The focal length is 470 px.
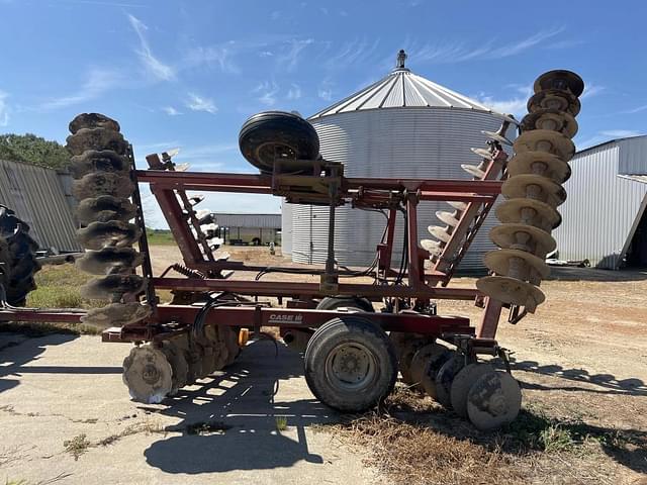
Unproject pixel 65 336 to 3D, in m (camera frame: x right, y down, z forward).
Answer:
(-4.19, 1.53, 7.66)

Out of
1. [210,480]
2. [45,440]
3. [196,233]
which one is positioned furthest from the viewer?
[196,233]

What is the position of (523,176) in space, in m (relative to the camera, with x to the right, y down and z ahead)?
(1.74, -0.58, 4.11)

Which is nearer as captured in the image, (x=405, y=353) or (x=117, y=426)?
(x=117, y=426)

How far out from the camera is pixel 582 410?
16.0 ft

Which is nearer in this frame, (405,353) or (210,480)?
(210,480)

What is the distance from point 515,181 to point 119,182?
3575 mm

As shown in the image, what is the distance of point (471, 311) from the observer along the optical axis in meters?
12.0

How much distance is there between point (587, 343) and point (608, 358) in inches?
44.2

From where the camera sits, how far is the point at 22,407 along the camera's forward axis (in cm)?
460

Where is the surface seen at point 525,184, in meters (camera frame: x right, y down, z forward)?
(1.78, -0.51, 4.16)

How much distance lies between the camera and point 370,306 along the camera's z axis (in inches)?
258

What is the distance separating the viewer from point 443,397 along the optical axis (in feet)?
14.5

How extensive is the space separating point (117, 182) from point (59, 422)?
2.22 meters

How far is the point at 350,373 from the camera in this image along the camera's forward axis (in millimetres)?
4449

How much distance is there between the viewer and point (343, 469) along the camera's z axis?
11.3ft

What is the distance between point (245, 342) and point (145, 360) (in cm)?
103

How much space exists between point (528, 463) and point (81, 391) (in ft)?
14.5

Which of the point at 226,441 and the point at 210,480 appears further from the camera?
the point at 226,441

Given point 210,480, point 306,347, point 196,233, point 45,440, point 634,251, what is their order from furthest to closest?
point 634,251, point 196,233, point 306,347, point 45,440, point 210,480

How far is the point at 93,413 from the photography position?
4.45m

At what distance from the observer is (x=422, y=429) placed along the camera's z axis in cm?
407

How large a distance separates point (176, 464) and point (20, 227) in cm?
613
